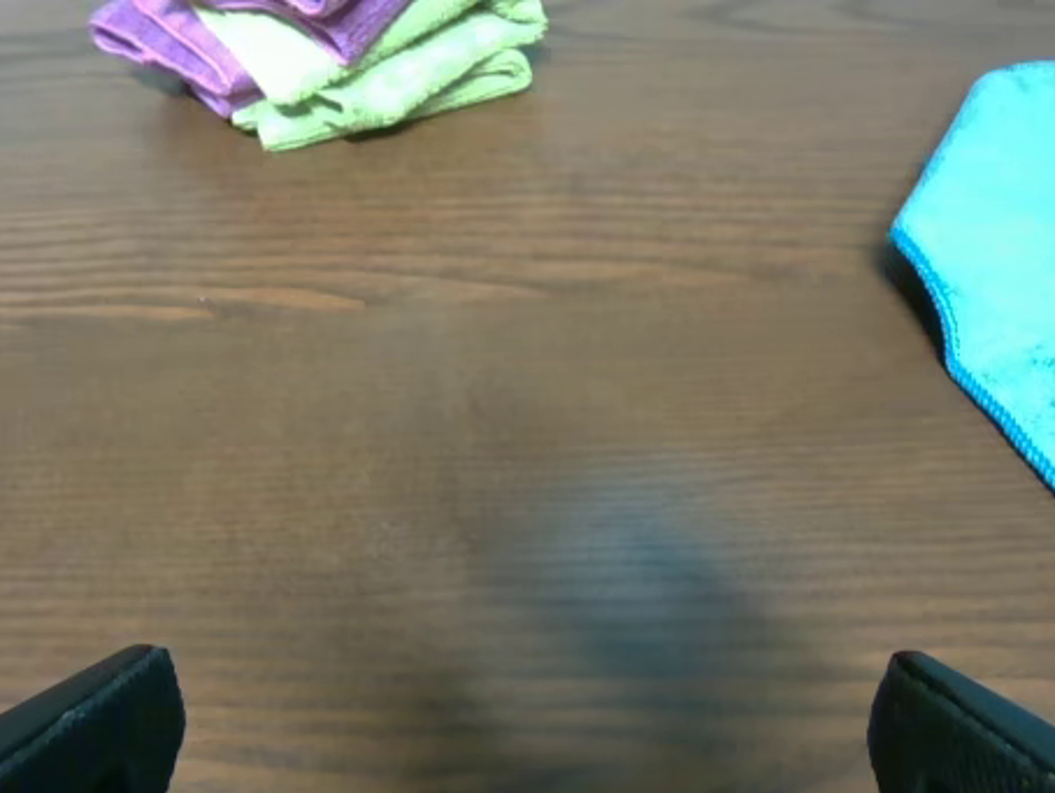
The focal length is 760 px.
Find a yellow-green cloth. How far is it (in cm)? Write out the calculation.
Position in the image: (352, 108)
Edges: (255, 129), (528, 64)
Size in the image = √((528 - 255)² + (129 - 64)²) = 281 px
Actual size ≈ 14.8 cm
Depth = focal length × actual size / size in the image = 760 × 14.8 / 281 = 40.0 cm
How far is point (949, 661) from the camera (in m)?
0.213
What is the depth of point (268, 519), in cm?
24.7
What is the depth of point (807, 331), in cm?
29.6
